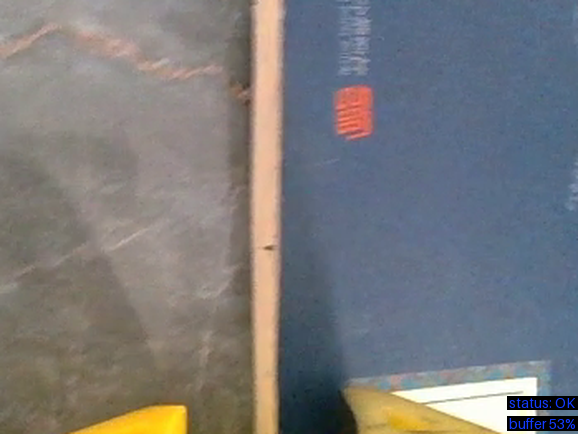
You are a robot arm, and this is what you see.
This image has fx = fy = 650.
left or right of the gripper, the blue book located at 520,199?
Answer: right
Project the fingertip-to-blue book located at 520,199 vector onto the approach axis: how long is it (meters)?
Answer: 0.026 metres
